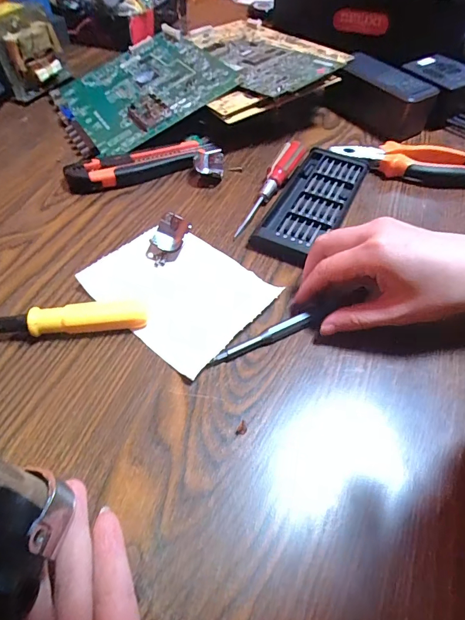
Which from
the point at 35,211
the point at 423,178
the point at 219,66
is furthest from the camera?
the point at 219,66

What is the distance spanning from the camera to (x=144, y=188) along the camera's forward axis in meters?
0.392

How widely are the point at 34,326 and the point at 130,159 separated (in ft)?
0.681

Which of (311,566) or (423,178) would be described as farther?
(423,178)

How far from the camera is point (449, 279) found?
0.243 metres

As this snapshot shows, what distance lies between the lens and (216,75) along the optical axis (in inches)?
17.63

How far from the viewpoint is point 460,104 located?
1.549 ft

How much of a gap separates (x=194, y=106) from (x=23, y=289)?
26.9 cm

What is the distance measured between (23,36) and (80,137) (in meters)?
0.149

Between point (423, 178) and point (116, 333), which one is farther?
point (423, 178)

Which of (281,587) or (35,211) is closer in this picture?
(281,587)

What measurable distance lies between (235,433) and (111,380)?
0.297ft

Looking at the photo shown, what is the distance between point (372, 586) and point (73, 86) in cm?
59.3

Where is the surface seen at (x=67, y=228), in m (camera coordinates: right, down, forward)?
(-0.150, -0.074, 0.353)

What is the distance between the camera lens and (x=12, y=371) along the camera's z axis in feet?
0.873

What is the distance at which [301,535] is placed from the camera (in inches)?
8.31

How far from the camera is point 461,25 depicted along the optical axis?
0.598 m

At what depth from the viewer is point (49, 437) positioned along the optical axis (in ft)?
0.782

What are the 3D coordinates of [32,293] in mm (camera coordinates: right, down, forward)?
(-157, -13, 305)

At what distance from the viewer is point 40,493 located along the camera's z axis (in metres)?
0.149

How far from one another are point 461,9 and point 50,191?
0.635 meters

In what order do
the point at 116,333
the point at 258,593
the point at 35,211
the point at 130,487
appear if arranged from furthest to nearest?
the point at 35,211 → the point at 116,333 → the point at 130,487 → the point at 258,593

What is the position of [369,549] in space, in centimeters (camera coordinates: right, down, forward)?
(7.3, 12.8, 20.8)
